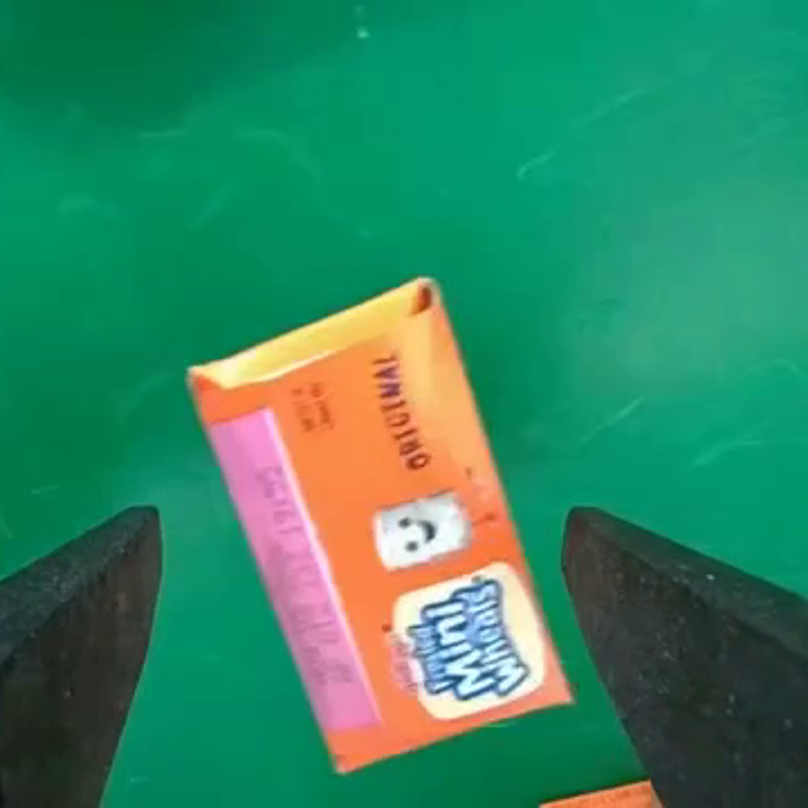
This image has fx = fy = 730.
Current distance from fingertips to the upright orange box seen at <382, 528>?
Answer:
Roughly 0.3 centimetres.
